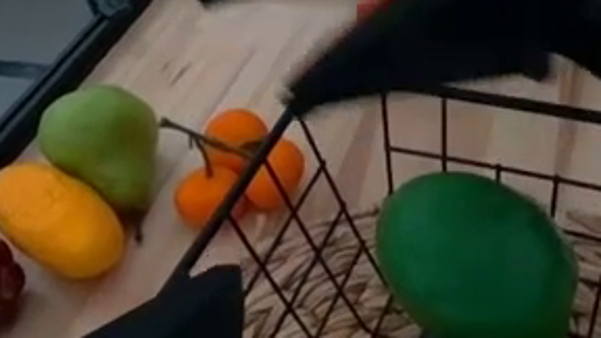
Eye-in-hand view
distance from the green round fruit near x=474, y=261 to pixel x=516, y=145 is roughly 9.1 inches
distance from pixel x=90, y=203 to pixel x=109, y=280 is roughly 2.0 inches
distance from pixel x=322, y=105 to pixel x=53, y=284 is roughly 11.6 inches
